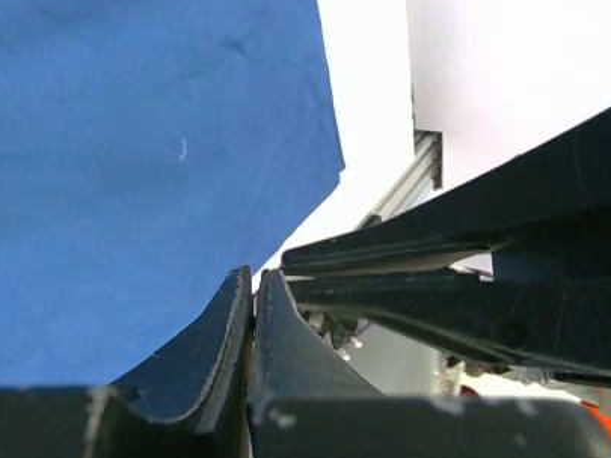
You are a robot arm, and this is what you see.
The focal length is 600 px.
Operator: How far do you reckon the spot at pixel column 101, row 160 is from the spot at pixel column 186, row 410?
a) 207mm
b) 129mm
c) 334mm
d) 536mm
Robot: c) 334mm
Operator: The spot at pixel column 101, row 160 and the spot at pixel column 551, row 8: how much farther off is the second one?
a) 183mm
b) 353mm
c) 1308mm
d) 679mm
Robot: b) 353mm
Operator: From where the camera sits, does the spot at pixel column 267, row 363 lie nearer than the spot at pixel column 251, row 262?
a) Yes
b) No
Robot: a) Yes
